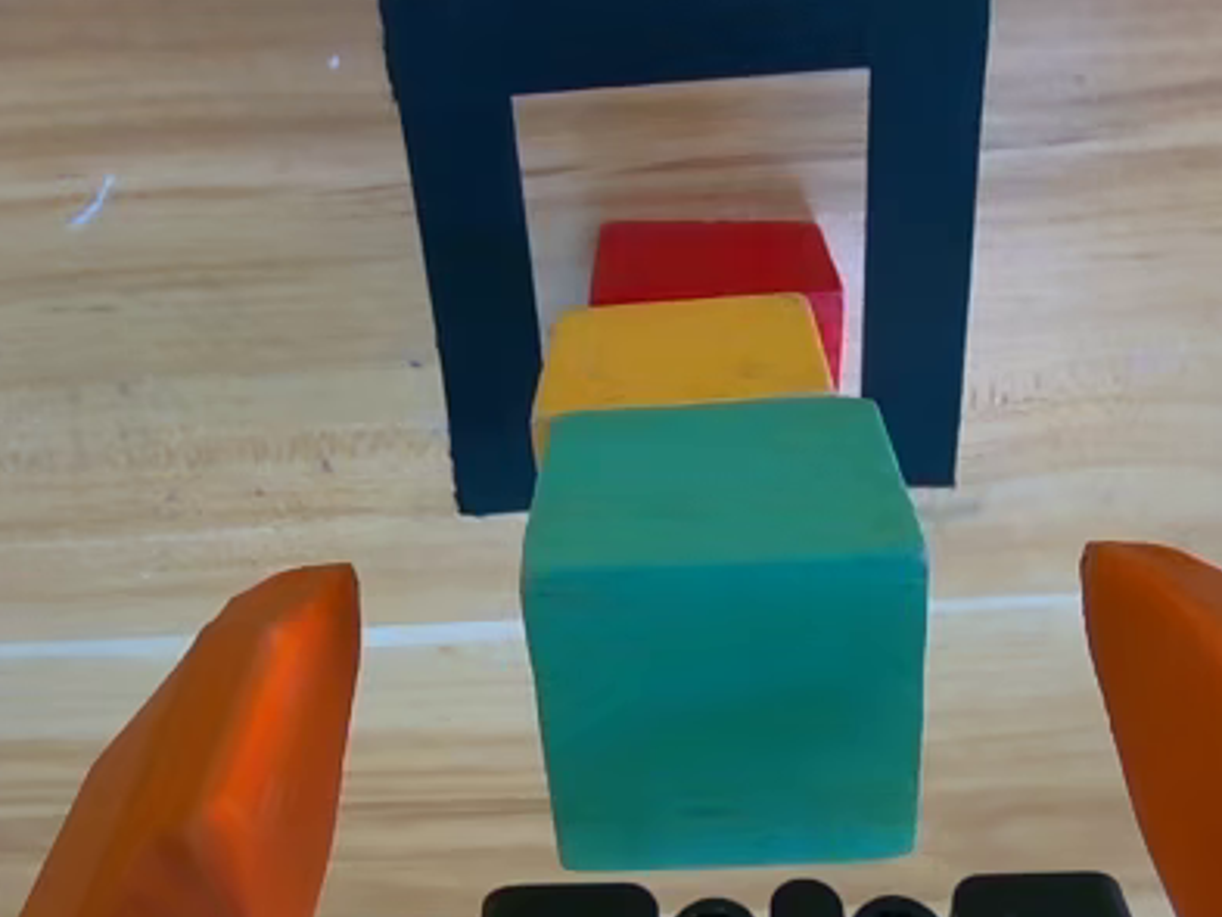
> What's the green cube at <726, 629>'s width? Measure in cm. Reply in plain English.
The real width of the green cube at <726, 629> is roughly 3.9 centimetres.
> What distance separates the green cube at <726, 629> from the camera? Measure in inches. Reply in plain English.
The camera is separated from the green cube at <726, 629> by 4.7 inches.
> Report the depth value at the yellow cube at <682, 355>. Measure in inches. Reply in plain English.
The distance between the lens and the yellow cube at <682, 355> is 6.7 inches.
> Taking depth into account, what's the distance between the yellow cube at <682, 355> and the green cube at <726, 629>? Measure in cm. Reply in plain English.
Taking depth into account, the yellow cube at <682, 355> and the green cube at <726, 629> are 6.1 centimetres apart.
